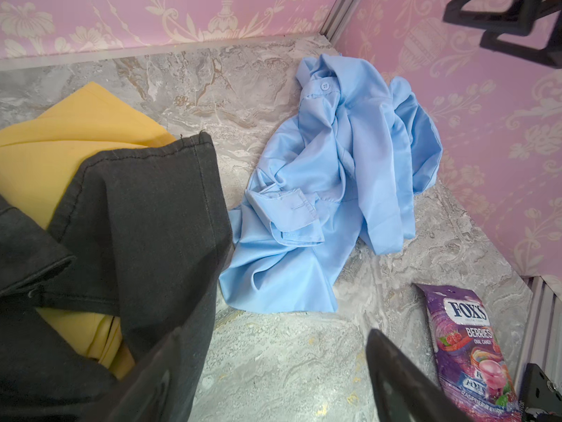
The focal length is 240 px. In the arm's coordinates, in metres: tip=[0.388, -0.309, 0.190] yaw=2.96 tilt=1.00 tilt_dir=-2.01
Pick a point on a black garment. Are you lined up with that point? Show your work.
Black garment: at (130, 226)
Going straight down, the gripper lands at: (207, 343)
Offset right in the image ≈ -0.080 m
Offset up in the image ≈ 0.075 m
Image right, in the arm's axes = (cos(yaw), sin(yaw)) = (cos(2.96), sin(2.96)) = (-0.984, 0.181)
Image up, in the arm's axes = (-sin(yaw), cos(yaw)) = (-0.181, -0.984)
Move = offset right * image right + offset up * image up = -0.080 * (-0.984, 0.181) + 0.075 * (-0.181, -0.984) = (0.065, -0.088) m
New position = tip + move = (0.388, -0.309) + (0.065, -0.088) = (0.453, -0.397) m
Distance to move = sqrt(0.065^2 + (-0.088)^2) = 0.109 m
Lined up (within 0.02 m)? 0.109 >= 0.02, so no
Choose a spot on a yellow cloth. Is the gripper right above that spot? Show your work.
Yellow cloth: at (60, 146)
Going straight down, the gripper lands at: (207, 343)
Offset right in the image ≈ -0.151 m
Offset up in the image ≈ 0.140 m
Image right, in the arm's axes = (cos(yaw), sin(yaw)) = (cos(2.96), sin(2.96)) = (-0.984, 0.181)
Image up, in the arm's axes = (-sin(yaw), cos(yaw)) = (-0.181, -0.984)
Move = offset right * image right + offset up * image up = -0.151 * (-0.984, 0.181) + 0.140 * (-0.181, -0.984) = (0.123, -0.165) m
New position = tip + move = (0.388, -0.309) + (0.123, -0.165) = (0.511, -0.474) m
Distance to move = sqrt(0.123^2 + (-0.165)^2) = 0.206 m
Lined up (within 0.02 m)? 0.206 >= 0.02, so no
